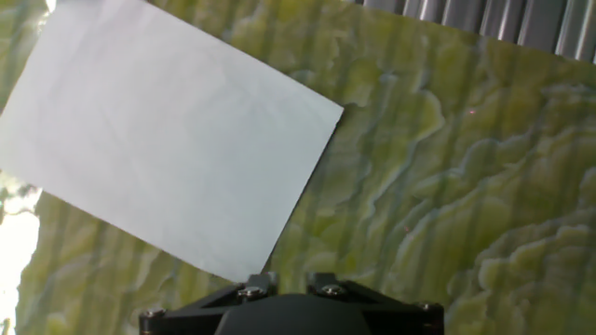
What's the depth to the spot at pixel [30, 111]? Use metres.

0.413 meters

Report the depth value at the spot at pixel [562, 244]. Use metres.

0.423 meters

Along the viewing direction, how far away is the spot at pixel [562, 140]? Use metres.

0.419 meters

Guess how far the spot at pixel [384, 169] is from the lens. Use metres.

0.419 meters

